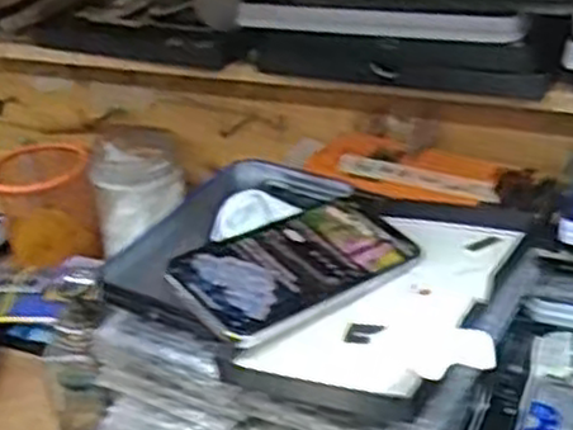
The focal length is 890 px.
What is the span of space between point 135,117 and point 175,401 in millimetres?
313

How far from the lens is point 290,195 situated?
597mm

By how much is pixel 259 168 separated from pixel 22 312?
0.228 metres

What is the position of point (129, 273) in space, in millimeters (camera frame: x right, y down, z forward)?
(-92, 34, 522)

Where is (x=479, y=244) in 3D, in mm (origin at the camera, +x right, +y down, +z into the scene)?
(118, 18, 540)

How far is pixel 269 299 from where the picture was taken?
469 mm

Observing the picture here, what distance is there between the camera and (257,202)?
538mm

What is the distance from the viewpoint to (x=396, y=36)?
536 millimetres

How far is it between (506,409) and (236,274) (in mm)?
179

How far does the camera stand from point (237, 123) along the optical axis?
693mm

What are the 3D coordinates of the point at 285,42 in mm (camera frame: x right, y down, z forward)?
(0, -111, 583)

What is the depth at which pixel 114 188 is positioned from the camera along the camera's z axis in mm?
699

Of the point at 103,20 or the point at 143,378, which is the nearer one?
the point at 143,378

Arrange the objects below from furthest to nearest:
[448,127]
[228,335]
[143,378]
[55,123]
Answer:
[55,123] > [448,127] > [143,378] > [228,335]

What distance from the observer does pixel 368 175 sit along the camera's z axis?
61.4 centimetres

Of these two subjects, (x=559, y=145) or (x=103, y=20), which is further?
(x=103, y=20)

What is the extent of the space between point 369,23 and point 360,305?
0.172 meters

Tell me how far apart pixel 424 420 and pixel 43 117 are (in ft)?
1.598

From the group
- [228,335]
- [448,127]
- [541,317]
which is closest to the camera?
[228,335]

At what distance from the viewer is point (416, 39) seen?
530mm

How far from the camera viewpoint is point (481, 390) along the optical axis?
1.698ft

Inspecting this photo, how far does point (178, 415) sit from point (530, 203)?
266 millimetres

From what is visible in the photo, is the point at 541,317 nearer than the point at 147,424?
No
